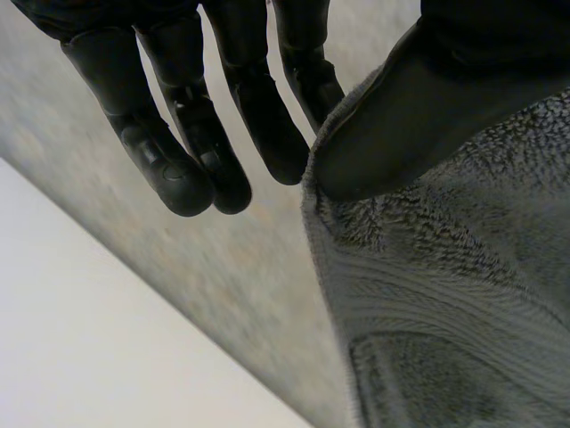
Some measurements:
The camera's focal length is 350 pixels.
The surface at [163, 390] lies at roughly 53.0 cm from the camera.
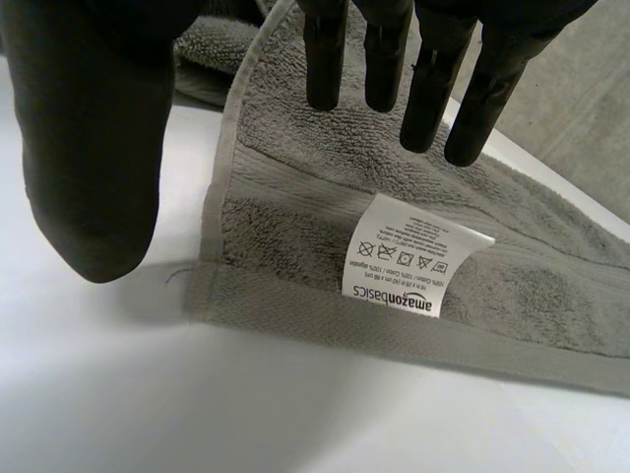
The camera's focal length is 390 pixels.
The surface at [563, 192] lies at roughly 52.9 cm from the camera.
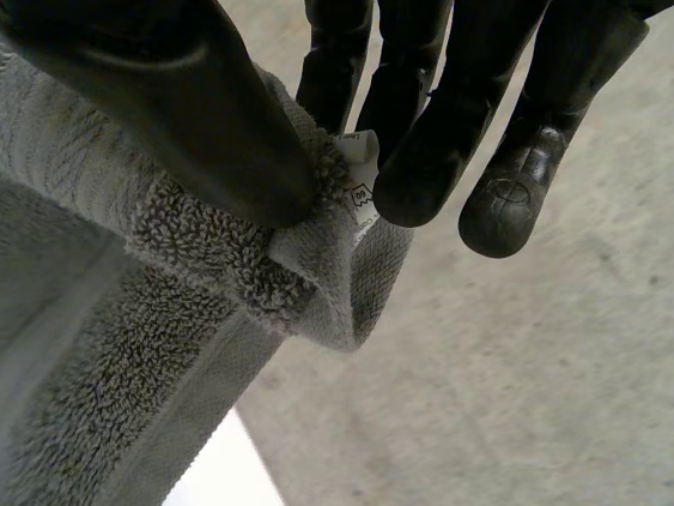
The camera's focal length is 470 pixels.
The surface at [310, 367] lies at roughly 70.4 cm from the camera.
